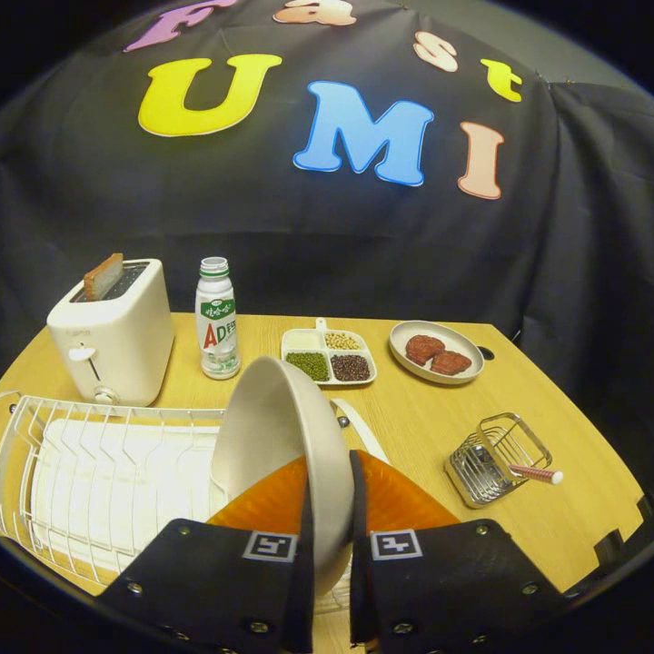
The spoon is at a depth of 200 millimetres.
The white toaster is at a depth of 251 millimetres.
The grey oval dish at pixel (454, 377) is at a depth of 463 millimetres.
The divided dish at pixel (329, 354) is at a depth of 490 millimetres.
The wooden worktop is at a depth of 430 millimetres.
The white bottle is at a depth of 343 millimetres.
Between the wooden worktop at pixel (548, 409) and the white bottle at pixel (217, 318), the distance is 565 millimetres.
